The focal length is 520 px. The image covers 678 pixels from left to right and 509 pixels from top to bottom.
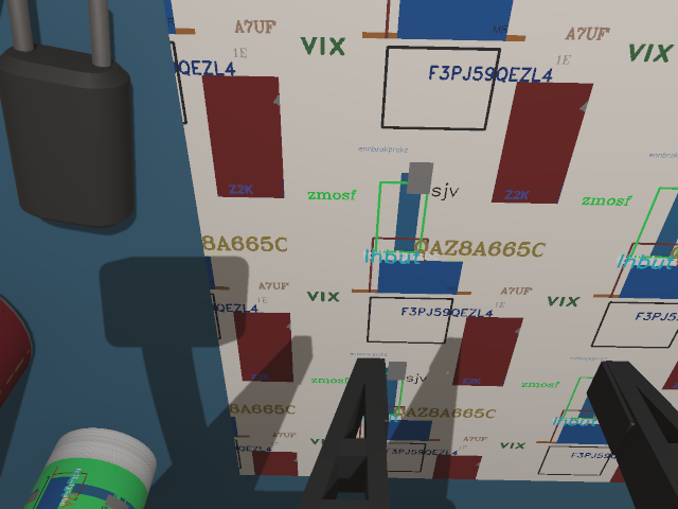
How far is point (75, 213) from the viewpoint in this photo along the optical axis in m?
0.148

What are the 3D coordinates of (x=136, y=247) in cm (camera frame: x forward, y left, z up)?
(17.9, 6.9, 0.2)

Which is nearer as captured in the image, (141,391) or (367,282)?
(367,282)

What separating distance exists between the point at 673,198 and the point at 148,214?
168 millimetres

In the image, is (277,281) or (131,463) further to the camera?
(131,463)

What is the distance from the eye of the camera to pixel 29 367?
214mm

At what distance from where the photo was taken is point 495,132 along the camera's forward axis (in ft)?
0.502

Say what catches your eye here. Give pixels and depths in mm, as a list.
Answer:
- plug (68, 124): 133 mm

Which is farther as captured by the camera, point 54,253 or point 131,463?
point 131,463

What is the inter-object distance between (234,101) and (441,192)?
0.224 ft

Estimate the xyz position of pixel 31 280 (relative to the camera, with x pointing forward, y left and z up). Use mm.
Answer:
(188, 110, -9)

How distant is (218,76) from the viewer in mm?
145

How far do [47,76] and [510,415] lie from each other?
21.0 centimetres

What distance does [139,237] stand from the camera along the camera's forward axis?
176 mm

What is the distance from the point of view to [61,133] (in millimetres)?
134

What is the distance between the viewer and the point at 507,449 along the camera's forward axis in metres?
0.242

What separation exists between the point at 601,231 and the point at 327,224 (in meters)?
0.090

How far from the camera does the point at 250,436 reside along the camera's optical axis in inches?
9.40
